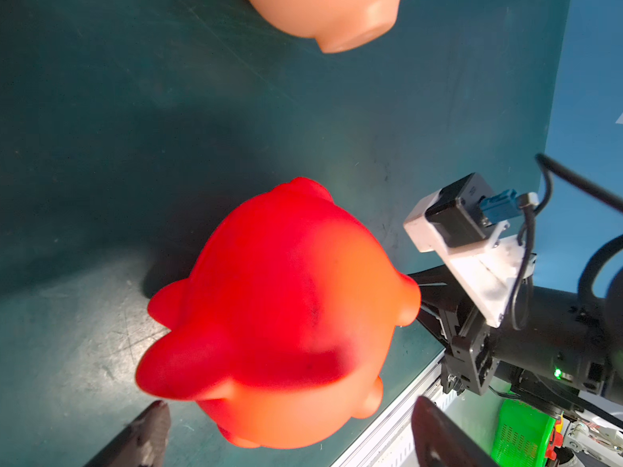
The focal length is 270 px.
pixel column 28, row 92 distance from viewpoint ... 3.9 inches
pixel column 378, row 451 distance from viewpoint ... 13.7 inches
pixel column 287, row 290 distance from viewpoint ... 3.5 inches
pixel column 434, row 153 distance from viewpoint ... 11.9 inches
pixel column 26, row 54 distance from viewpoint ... 3.9 inches
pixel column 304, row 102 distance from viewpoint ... 7.3 inches
